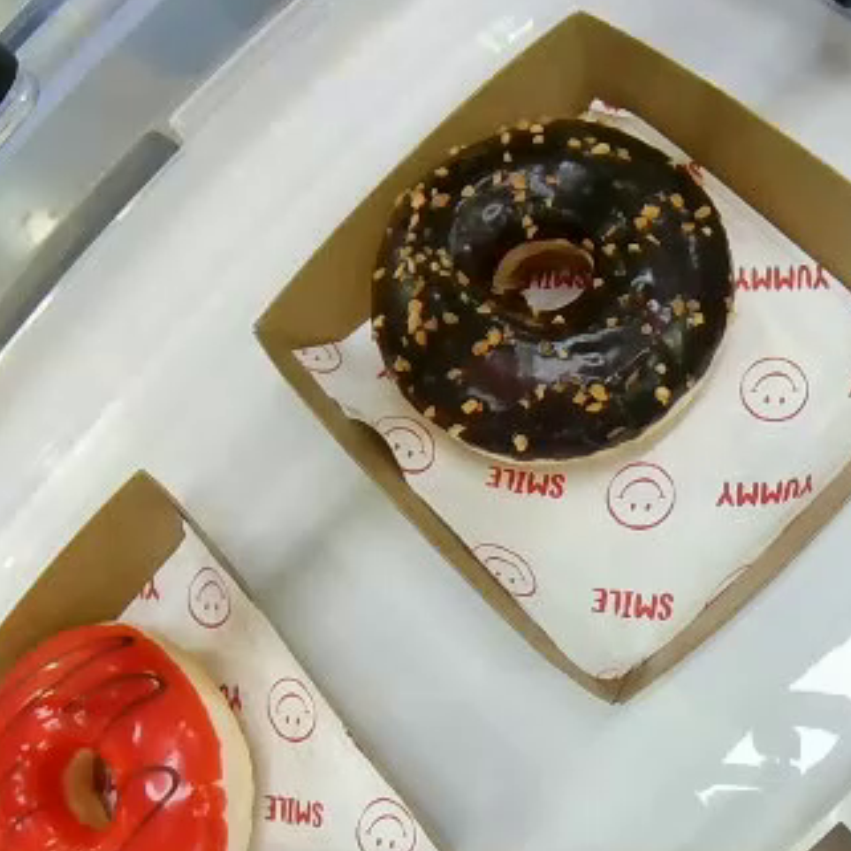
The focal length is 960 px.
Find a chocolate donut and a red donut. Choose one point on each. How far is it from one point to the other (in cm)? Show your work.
Chocolate donut: at (528, 385), depth ≈ 22.5 cm
Red donut: at (115, 778), depth ≈ 23.8 cm
Difference across the image ≈ 14.9 cm
Depth difference = 23.8 − 22.5 = 1.3 cm
Total distance = √(difference across the image² + depth difference²) = √(14.9² + 1.3²) = 15.0 cm
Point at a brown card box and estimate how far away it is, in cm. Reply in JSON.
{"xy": [581, 62], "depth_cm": 24.6}
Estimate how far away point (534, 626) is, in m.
0.22
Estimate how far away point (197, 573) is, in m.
0.27
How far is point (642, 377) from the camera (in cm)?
22.3
